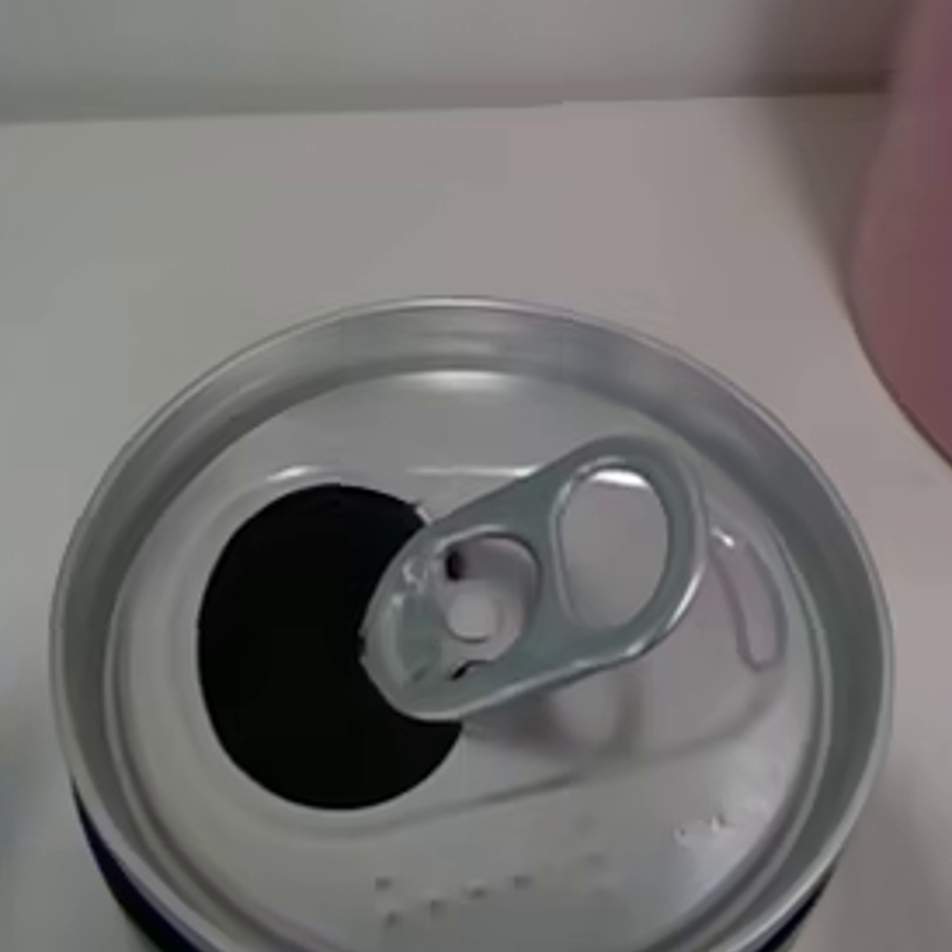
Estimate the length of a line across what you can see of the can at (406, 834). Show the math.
Real size ~ 4.8 cm
Edges: (137, 931), (886, 663)
Size in the image = sqrt((886 - 137)**2 + (931 - 663)**2) = 796 px
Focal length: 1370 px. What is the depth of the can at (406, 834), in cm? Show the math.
Distance = focal length * real size / size in the image = 1370 * 4.8 / 796 = 8.3 cm
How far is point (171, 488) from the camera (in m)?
0.093
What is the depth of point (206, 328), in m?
0.244
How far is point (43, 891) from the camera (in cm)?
17.0
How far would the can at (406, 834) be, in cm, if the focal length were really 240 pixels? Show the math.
Distance = focal length * real size / size in the image = 240 * 4.8 / 796 = 1.4 cm
